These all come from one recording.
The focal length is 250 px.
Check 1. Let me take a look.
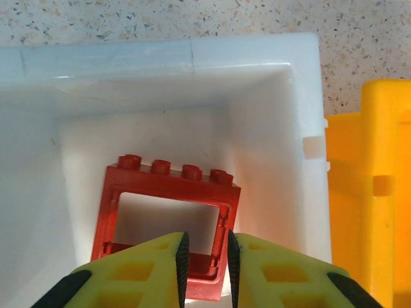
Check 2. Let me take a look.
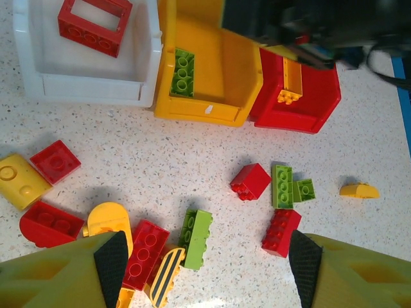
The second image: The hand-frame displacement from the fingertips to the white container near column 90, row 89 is 12.1 centimeters to the left, 1.6 centimeters up and 18.2 centimeters forward.
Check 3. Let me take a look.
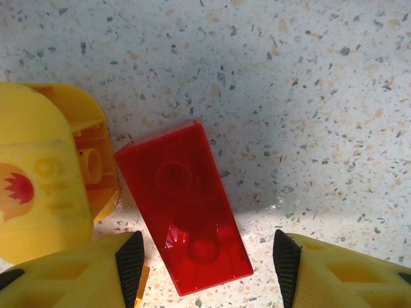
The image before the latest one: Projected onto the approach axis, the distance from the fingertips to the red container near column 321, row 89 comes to 32.0 centimeters.
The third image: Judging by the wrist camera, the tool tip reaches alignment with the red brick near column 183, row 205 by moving up.
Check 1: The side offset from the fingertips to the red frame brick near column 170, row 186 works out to 1.8 centimeters to the left.
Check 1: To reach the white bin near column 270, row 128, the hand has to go right.
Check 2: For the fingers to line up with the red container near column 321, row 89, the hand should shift 17.1 centimeters to the right.
